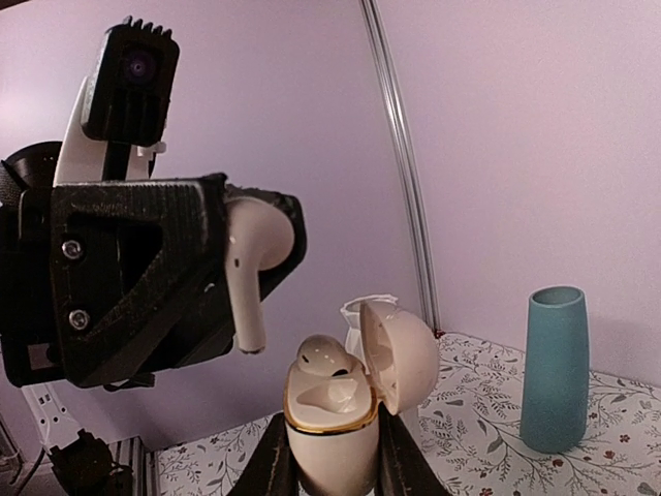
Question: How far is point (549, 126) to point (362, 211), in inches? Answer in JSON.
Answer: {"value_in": 17.1}

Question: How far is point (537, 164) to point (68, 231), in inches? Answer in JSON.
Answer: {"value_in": 25.0}

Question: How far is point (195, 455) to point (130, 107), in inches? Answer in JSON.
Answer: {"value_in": 23.3}

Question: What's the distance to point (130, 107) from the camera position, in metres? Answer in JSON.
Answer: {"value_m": 0.117}

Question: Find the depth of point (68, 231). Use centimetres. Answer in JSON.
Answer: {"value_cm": 8.4}

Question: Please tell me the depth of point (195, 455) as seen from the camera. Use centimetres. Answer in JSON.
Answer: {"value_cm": 50.7}

